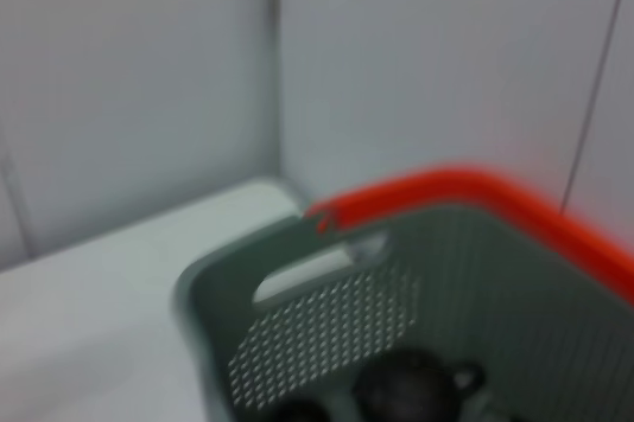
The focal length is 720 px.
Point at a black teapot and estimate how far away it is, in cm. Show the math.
Location: (409, 394)
Edge pixels: (356, 381), (459, 409)
Span in pixels = sqrt((459 - 356)**2 + (409 - 381)**2) = 107 px
Physical span ~ 8.0 cm
Distance from the camera = focal length * physical span / span in pixels = 720 * 8.0 / 107 = 53.8 cm
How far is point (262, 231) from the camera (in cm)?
48.5
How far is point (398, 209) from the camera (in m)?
0.519
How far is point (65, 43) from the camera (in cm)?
66.1
